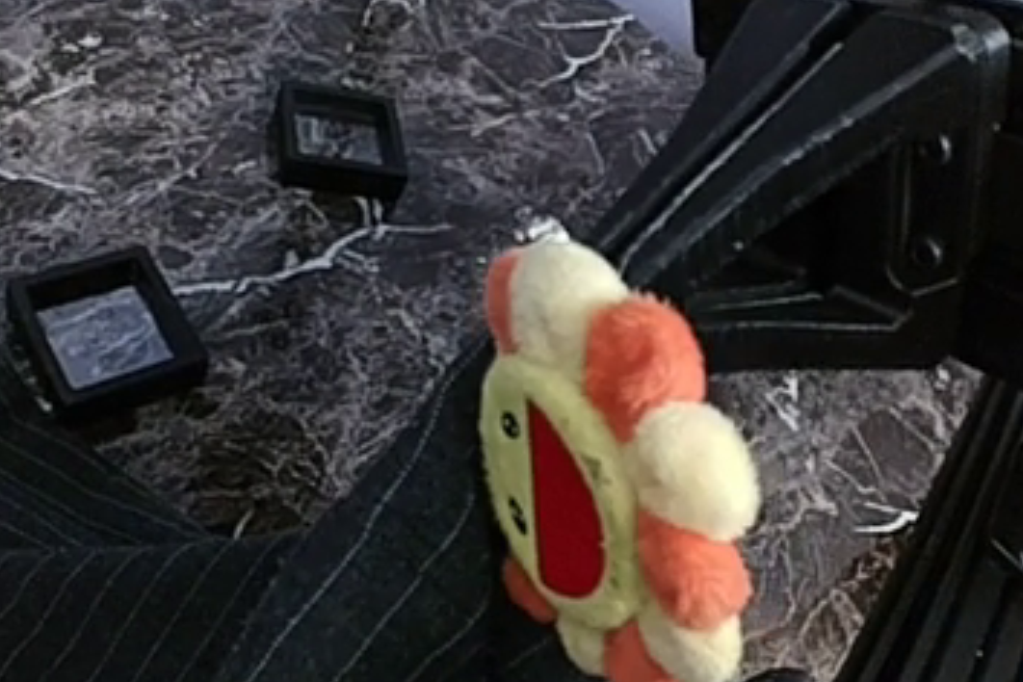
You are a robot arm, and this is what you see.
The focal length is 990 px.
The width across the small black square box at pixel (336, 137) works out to 0.07 m.
